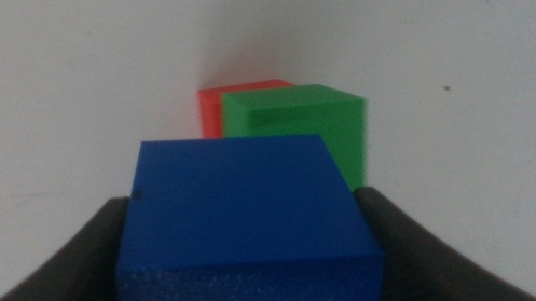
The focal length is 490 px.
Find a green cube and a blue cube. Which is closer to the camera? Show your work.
Green cube: at (306, 108), depth ≈ 18.9 cm
Blue cube: at (246, 231), depth ≈ 9.7 cm
Depths: 9.7 < 18.9
Closer to the camera: blue cube
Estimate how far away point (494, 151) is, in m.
0.32
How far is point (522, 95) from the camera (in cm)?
31.7
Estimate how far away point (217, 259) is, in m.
0.09
